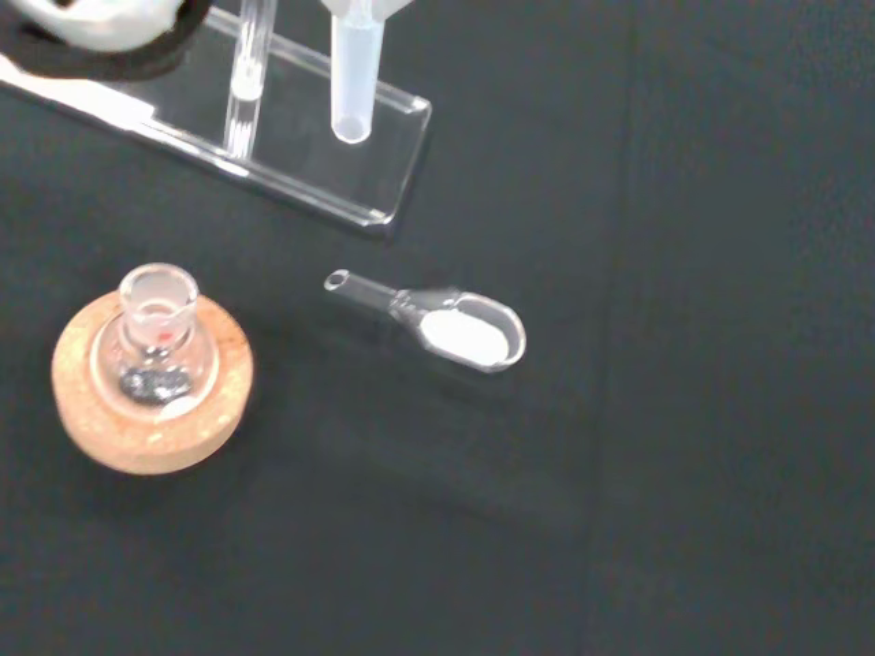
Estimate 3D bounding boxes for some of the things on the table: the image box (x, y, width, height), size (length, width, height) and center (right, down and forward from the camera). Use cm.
- glass weighing funnel: [324, 269, 202, 104]; [10.5, 3.1, 2.3]; [-0.6, -0.4, 42.8] cm

